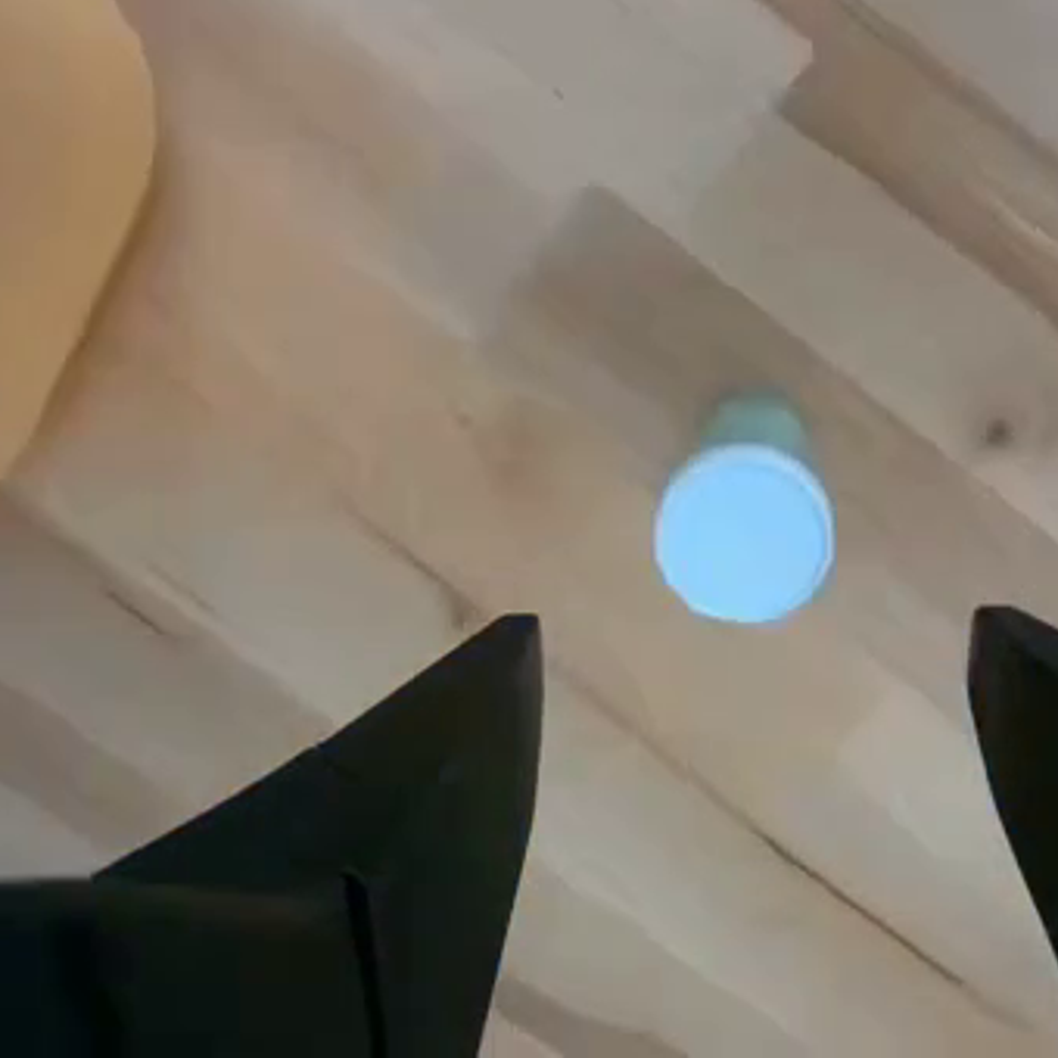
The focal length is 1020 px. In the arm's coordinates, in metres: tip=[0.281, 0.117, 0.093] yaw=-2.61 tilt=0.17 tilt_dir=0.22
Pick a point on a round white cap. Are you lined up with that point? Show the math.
Round white cap: pixel (745, 508)
Spot straight below the gripper: (802, 526)
Offset right in the image ≈ -0.009 m
Offset up in the image ≈ 0.003 m
Image right, in the arm's axes = (cos(yaw), sin(yaw)) = (cos(-2.61), sin(-2.61)) = (-0.862, -0.507)
Image up, in the arm's axes = (-sin(yaw), cos(yaw)) = (0.507, -0.862)
Move = offset right × image right + offset up × image up = -0.009 × (-0.862, -0.507) + 0.003 × (0.507, -0.862) = (0.009, 0.002) m
Goal = tip + move = (0.281, 0.117) + (0.009, 0.002) = (0.290, 0.119) m
Distance to move = √(0.009² + 0.002²) = 0.009 m
Lined up (within 0.02 m)? 0.009 < 0.02, so yes
